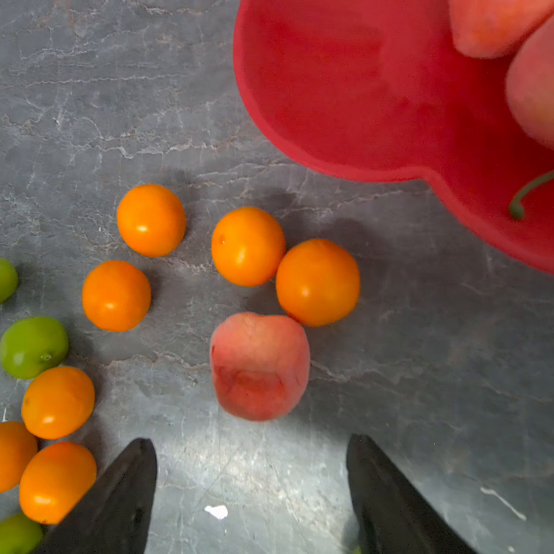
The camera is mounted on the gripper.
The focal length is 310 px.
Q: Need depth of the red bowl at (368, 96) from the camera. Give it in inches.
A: Somewhere near 5.1 inches.
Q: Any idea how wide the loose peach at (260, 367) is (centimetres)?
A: Maybe 3.7 centimetres.
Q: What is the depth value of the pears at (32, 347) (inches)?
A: Looks like 6.3 inches.
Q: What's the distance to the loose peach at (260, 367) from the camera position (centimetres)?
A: About 10.9 centimetres.
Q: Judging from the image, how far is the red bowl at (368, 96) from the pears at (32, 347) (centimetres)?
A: Straight line: 19.4 centimetres.
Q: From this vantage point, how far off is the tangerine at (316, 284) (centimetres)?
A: Roughly 11.5 centimetres from the viewpoint.
